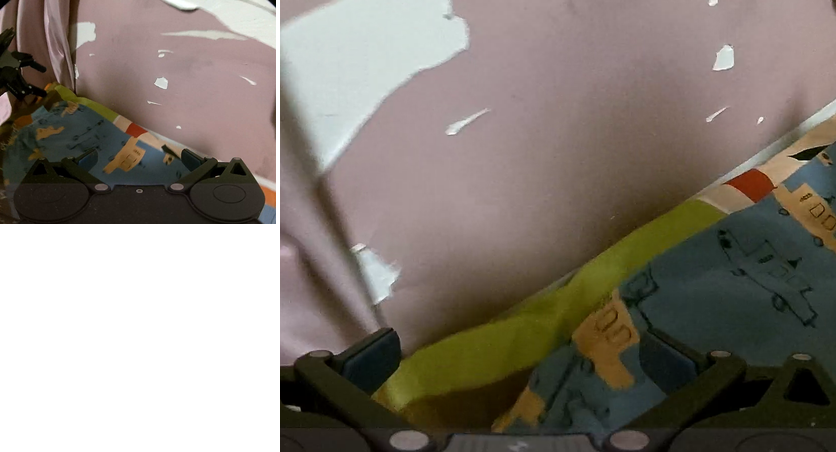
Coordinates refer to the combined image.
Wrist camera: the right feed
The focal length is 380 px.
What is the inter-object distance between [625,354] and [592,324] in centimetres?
2.8

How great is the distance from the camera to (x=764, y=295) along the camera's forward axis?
0.204 m

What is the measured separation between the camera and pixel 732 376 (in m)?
0.082

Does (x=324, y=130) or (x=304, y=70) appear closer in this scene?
(x=304, y=70)

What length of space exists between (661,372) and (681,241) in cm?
14.1

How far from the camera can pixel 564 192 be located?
0.980ft

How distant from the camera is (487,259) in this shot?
30.0 centimetres

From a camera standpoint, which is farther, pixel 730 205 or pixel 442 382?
pixel 730 205

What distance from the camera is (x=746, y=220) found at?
0.250 meters

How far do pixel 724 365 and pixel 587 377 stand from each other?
0.386 feet

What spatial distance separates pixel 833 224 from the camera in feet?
0.785

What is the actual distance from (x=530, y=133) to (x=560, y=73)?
0.048m

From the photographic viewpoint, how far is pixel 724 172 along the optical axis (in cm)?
36.6

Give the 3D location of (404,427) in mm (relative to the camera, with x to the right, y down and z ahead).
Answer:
(-28, 38, 60)

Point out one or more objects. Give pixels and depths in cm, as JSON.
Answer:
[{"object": "blue printed sheet", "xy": [769, 254], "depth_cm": 22.8}, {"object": "pink wall", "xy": [566, 67], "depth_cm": 24.6}]

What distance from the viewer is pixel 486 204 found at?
27.5cm

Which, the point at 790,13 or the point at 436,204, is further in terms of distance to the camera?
the point at 790,13

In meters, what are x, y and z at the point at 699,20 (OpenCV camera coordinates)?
(0.121, -0.170, 0.267)
